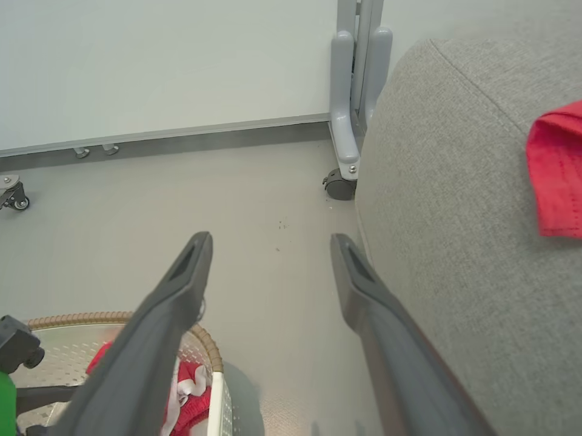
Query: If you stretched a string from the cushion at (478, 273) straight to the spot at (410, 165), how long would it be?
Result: 4.0 inches
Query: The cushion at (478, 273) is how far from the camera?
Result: 6.6 inches
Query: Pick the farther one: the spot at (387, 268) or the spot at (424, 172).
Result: The spot at (387, 268)
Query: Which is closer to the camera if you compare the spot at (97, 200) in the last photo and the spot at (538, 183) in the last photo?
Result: The spot at (538, 183) in the last photo
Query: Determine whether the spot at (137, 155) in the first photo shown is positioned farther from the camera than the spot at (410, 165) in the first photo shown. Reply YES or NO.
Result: YES
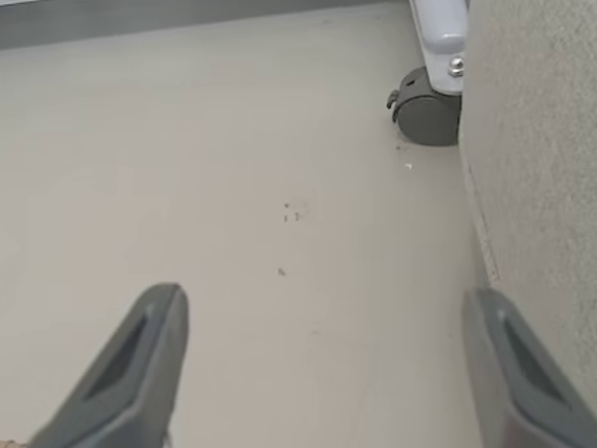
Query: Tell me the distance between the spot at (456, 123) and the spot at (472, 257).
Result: 4.5 inches
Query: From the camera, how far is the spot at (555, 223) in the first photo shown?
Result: 5.1 inches
